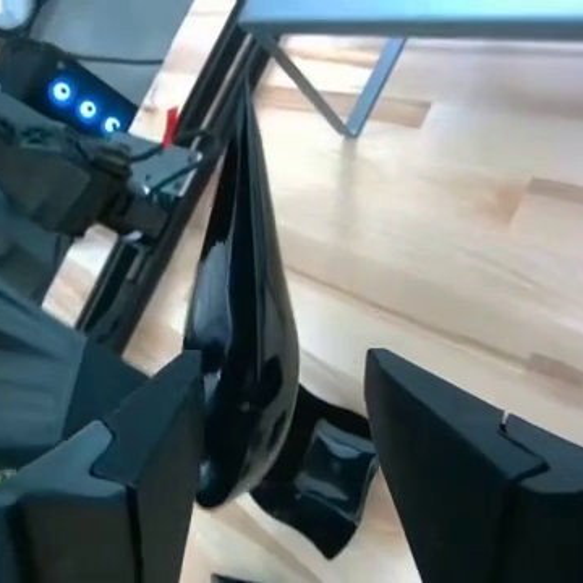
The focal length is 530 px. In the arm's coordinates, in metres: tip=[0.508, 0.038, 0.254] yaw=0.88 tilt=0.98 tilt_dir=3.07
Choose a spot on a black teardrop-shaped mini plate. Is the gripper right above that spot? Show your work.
Black teardrop-shaped mini plate: at (242, 324)
Going straight down, the gripper lands at: (569, 453)
Error right in the image ≈ -0.010 m
Error up in the image ≈ 0.012 m
Image right, in the arm's axes = (cos(yaw), sin(yaw)) = (cos(0.88), sin(0.88)) = (0.637, 0.771)
Image up, in the arm's axes = (-sin(yaw), cos(yaw)) = (-0.771, 0.637)
Move = error right × image right + error up × image up = -0.010 × (0.637, 0.771) + 0.012 × (-0.771, 0.637) = (-0.016, 0.000) m
New position = tip + move = (0.508, 0.038) + (-0.016, 0.000) = (0.492, 0.038) m
Distance to move = √((-0.016)² + 0.000²) = 0.016 m
Lined up (within 0.02 m)? 0.016 < 0.02, so yes
